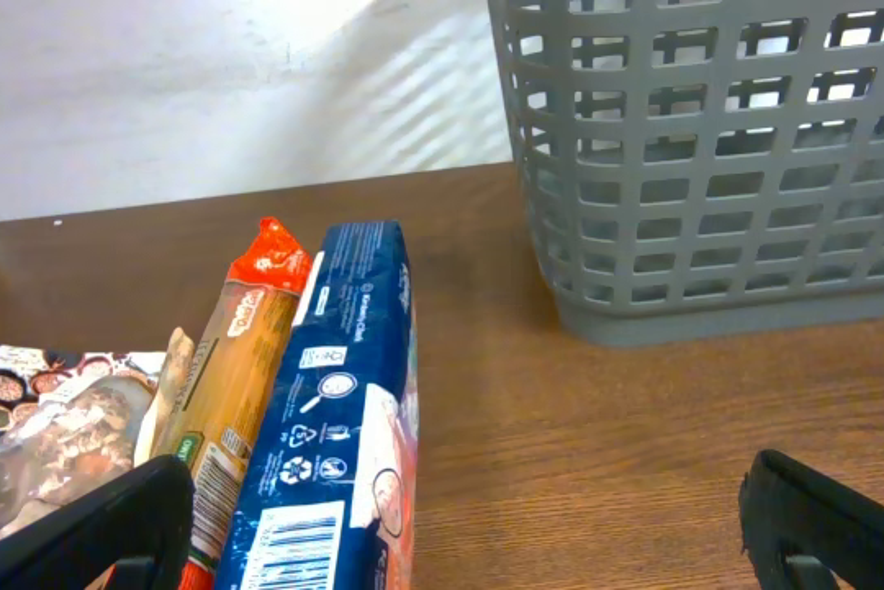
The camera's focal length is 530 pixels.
**Forward distance along the gripper's axis, fingertips to the blue snack packet located at column 336, row 443? A rough figure will do.**
10 centimeters

**From where this photo was taken, how far away is the orange-red packet located at column 239, row 377? A rough figure will do.**
27 centimeters

**How far does the orange-red packet located at column 239, row 377 sit to either side of the jaws? A rough figure will do.**
left 13 centimeters

**Do I correct left or right to get aligned with the blue snack packet located at column 336, row 443?**
left

